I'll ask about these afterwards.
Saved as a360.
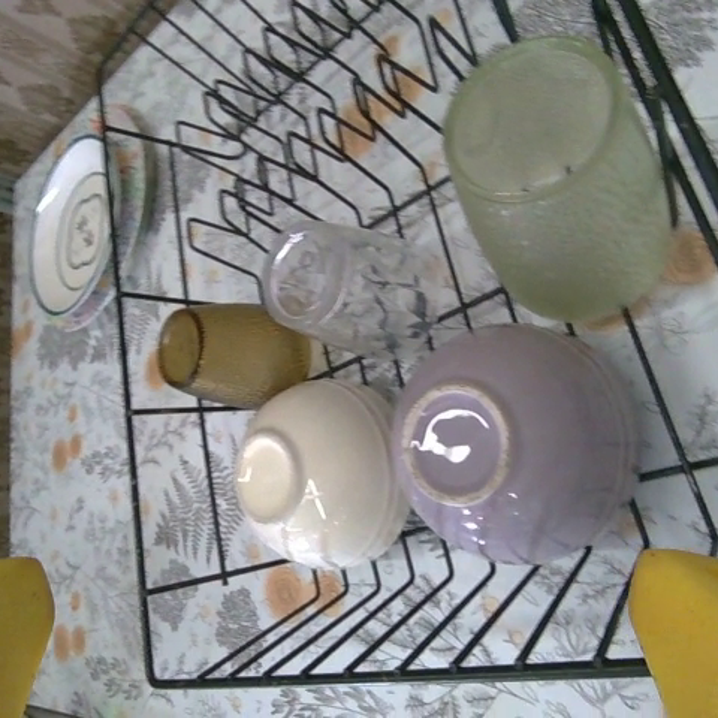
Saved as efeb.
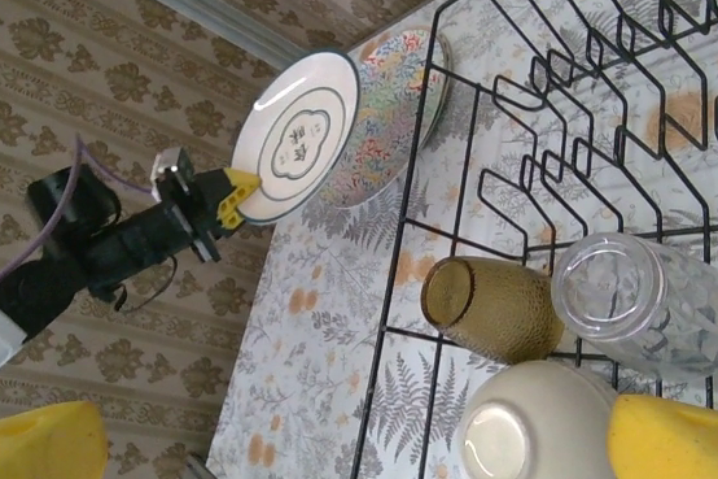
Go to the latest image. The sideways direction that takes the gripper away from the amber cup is left.
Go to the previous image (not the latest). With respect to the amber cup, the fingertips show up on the right side of the frame.
